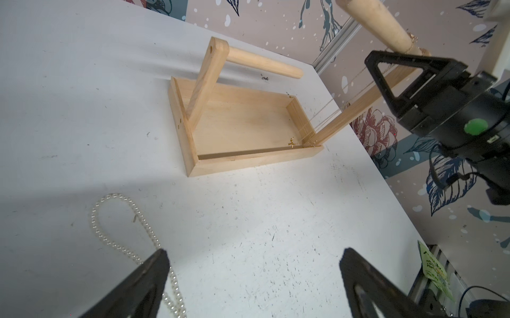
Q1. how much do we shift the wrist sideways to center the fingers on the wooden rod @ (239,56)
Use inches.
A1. Left: 0.6 in

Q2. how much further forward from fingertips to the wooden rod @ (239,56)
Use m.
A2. About 0.161 m

